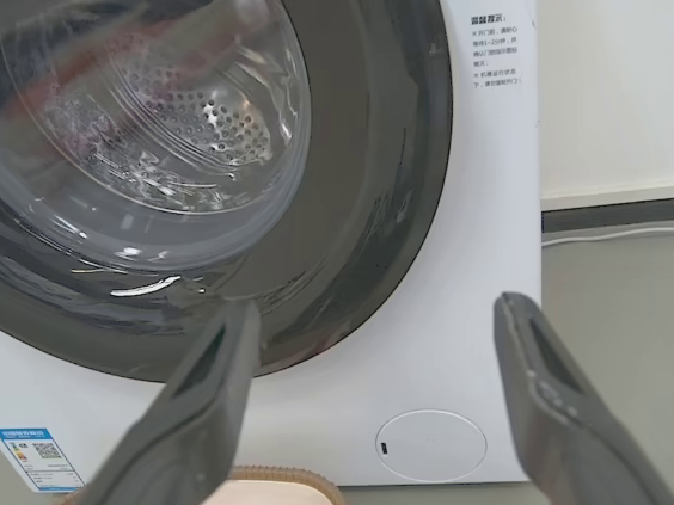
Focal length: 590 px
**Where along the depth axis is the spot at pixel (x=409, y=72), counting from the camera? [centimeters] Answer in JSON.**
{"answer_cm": 39}

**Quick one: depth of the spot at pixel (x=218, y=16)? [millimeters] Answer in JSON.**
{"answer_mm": 458}

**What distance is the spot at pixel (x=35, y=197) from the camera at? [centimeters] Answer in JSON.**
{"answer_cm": 56}

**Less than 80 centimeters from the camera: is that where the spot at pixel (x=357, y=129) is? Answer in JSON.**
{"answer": true}

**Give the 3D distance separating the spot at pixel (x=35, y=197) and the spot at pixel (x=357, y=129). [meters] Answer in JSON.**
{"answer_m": 0.33}

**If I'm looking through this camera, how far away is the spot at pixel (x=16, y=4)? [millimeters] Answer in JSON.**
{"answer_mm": 478}

